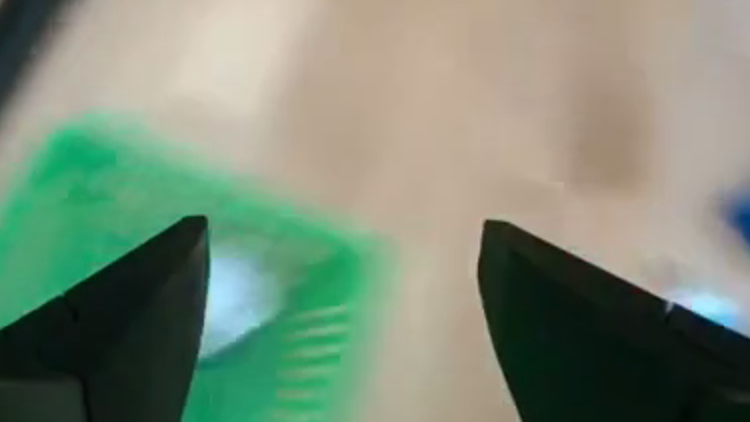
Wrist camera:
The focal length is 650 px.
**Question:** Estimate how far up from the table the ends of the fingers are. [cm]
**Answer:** Approximately 14.9 cm.

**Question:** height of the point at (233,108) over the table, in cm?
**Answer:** Approximately 0.0 cm.

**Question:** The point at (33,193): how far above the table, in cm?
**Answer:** Approximately 3.6 cm.

